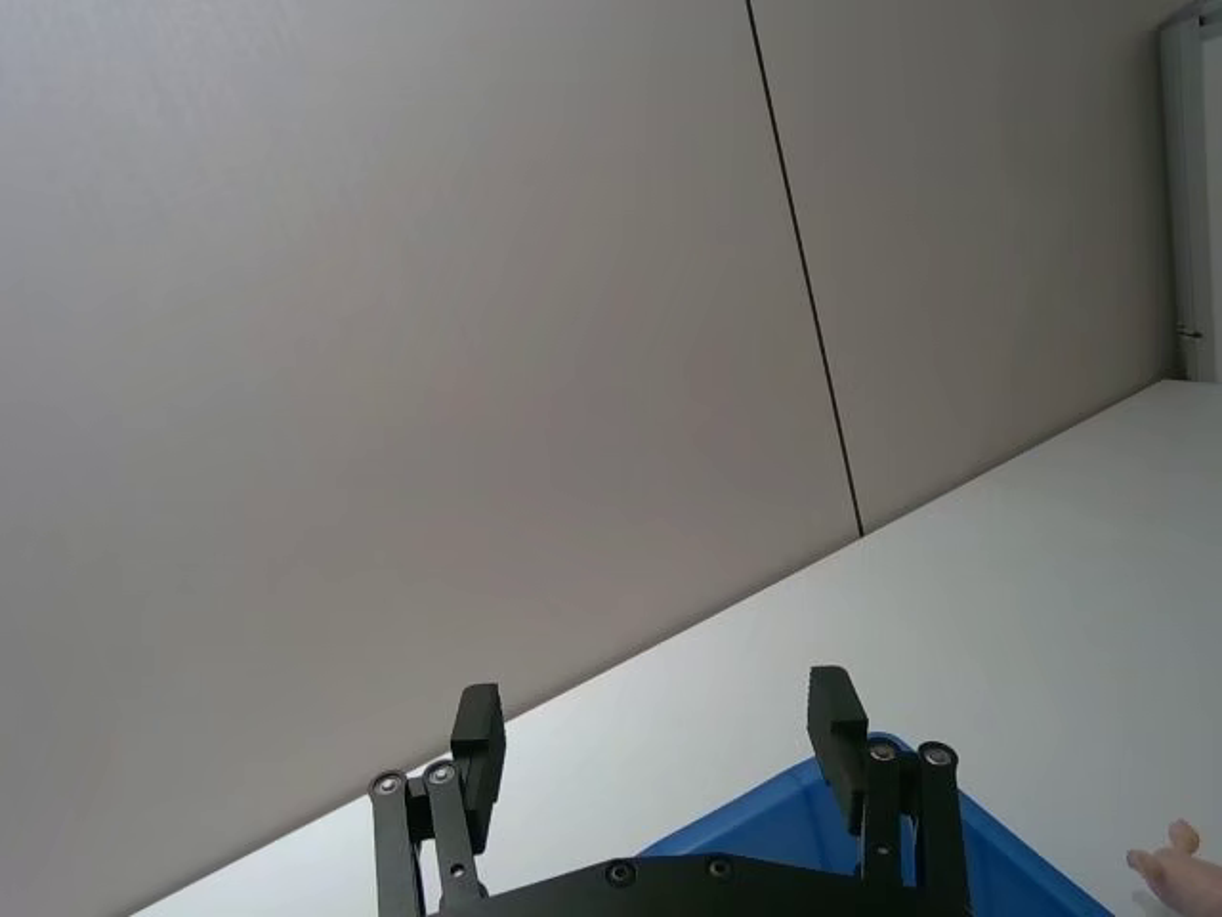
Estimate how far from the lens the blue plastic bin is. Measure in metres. 0.348 m
